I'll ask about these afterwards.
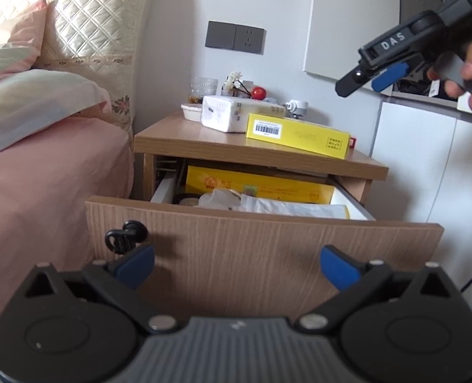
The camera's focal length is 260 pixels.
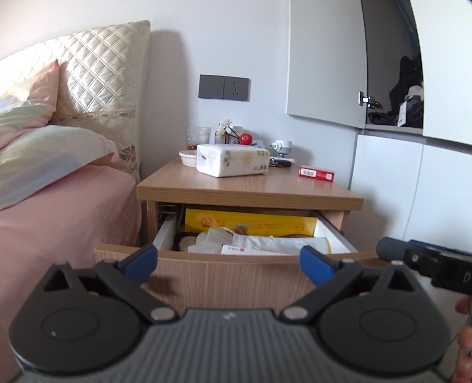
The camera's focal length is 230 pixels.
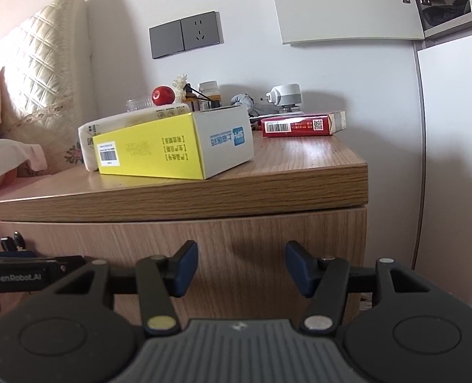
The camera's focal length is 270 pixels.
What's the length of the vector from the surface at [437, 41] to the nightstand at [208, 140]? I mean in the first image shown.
30.4 centimeters.
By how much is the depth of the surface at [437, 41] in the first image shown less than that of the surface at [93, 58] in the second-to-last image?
37.4 centimeters.
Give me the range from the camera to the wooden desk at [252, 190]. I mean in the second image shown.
35.8 centimeters.
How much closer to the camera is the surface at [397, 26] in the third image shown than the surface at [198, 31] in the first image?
21.8 centimeters.
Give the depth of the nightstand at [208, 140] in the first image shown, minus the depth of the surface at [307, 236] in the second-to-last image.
-10.8 centimeters.
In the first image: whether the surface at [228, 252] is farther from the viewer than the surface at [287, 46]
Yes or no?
No.
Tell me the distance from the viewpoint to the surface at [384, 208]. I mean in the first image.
77.0 centimeters.
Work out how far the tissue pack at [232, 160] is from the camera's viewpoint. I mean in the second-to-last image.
42.9 centimeters.
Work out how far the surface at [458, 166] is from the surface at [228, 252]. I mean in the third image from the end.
62.6 centimeters.
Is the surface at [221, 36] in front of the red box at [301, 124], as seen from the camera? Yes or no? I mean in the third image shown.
No.
